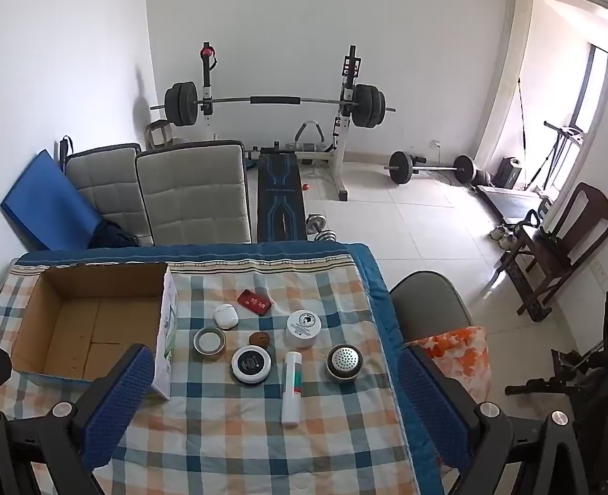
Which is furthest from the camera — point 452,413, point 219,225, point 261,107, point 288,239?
point 261,107

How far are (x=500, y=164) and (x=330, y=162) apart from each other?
193.3 cm

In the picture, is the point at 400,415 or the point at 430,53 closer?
the point at 400,415

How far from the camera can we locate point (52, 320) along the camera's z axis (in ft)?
1.576

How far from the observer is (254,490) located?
13.80 inches

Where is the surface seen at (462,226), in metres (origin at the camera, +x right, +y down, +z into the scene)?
(1.273, -0.177, 2.110)

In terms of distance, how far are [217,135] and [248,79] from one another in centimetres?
51.7

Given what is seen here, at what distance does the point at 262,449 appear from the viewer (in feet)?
1.323

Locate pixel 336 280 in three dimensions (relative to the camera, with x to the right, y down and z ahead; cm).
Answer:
(7.5, 7.3, 65.9)

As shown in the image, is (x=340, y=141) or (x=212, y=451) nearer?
(x=212, y=451)

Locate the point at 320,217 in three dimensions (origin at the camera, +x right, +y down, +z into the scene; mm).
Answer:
(103, -187, 1821)

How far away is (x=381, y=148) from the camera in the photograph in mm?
2501

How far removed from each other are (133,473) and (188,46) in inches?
92.85

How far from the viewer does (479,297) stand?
5.348 ft

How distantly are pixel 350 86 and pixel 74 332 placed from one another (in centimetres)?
202.8

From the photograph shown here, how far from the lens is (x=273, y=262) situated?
0.688 metres

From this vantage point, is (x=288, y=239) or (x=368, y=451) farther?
(x=288, y=239)

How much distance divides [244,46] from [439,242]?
6.486ft

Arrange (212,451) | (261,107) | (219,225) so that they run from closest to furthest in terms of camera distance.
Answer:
(212,451) → (219,225) → (261,107)

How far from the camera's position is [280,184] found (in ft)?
6.213

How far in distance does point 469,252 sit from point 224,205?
174.9 cm

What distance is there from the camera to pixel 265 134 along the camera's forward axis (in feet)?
7.280

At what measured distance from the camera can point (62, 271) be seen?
48.8cm
